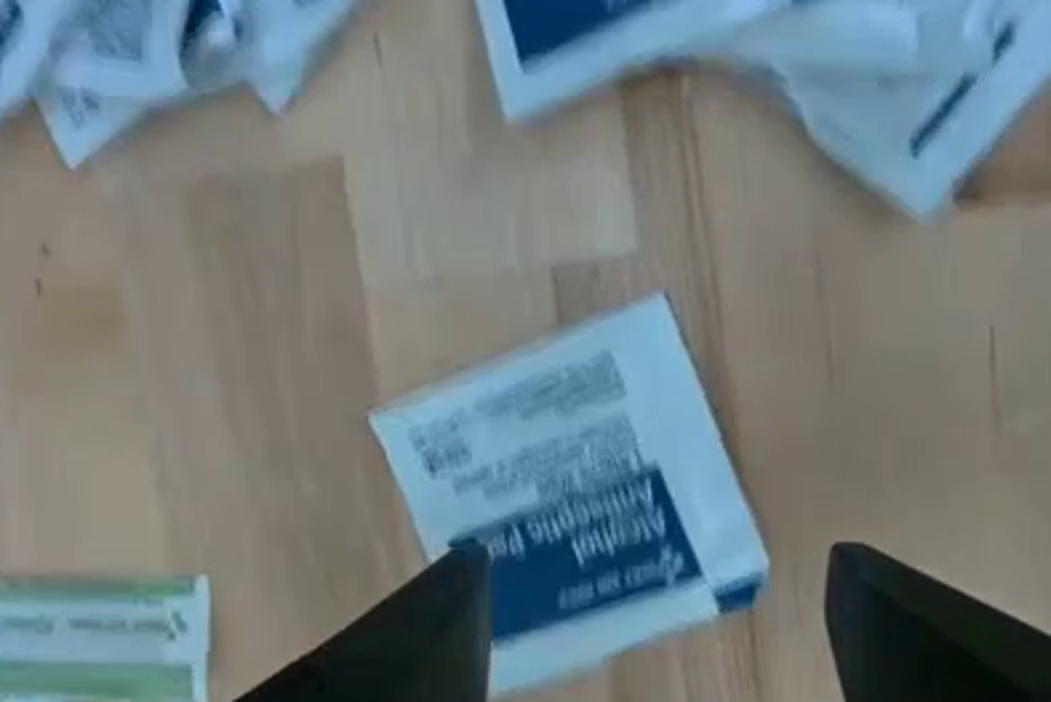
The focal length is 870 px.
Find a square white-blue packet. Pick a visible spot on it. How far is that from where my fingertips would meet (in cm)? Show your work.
Where the fingertips would meet: at (677, 591), depth: about 10.9 cm
Square white-blue packet: at (577, 489), depth: about 13.4 cm
Forward = object depth - fingertip depth = 13.4 - 10.9 = 2.5 cm
Right of the fingertips: about -1.3 cm
Down from the fingertips: about -1.1 cm
Straight-line distance = sqrt(forward^2 + right^2 + down^2) = sqrt(2.5^2 + (-1.3)^2 + (-1.1)^2) = 3.0 cm
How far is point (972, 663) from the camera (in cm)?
7.4
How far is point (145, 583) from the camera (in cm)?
15.3
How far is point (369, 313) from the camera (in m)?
0.136
